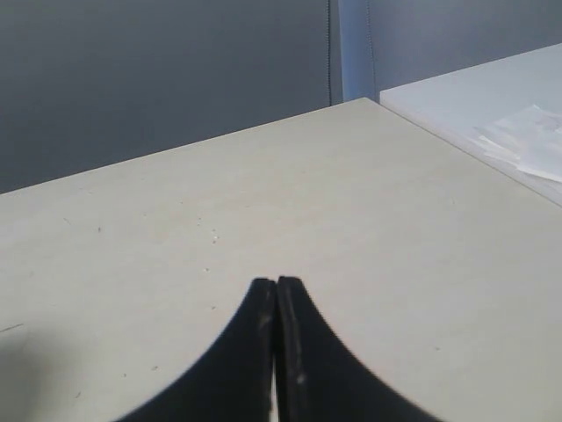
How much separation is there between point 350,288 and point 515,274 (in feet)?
0.44

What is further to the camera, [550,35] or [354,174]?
[550,35]

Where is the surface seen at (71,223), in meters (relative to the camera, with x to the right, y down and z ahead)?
(-0.252, 0.038, 0.529)

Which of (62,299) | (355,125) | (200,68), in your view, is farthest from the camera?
(200,68)

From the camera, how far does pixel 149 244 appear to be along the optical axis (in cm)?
46.7

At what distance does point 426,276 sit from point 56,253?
387mm

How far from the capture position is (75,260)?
1.523ft

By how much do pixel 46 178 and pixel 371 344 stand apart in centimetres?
80.3

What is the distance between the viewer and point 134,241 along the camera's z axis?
478mm

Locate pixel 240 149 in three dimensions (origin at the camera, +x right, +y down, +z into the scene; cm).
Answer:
(-5.8, -6.4, 63.5)

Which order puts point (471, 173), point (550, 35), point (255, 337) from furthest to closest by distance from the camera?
1. point (550, 35)
2. point (471, 173)
3. point (255, 337)

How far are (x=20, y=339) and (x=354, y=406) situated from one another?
405 millimetres

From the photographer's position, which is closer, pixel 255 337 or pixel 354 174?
pixel 255 337

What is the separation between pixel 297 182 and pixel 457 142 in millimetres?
211

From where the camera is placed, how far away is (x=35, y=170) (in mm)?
879

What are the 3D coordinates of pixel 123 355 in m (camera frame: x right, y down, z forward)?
(-0.124, 0.129, 0.346)

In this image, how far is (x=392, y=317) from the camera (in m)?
0.34

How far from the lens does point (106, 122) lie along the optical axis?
2.910ft

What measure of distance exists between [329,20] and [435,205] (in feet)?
2.14

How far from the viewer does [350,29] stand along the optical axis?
0.97 metres

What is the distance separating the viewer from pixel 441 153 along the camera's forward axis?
53.1 centimetres

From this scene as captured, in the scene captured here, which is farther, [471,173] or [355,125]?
[355,125]

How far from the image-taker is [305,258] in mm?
410
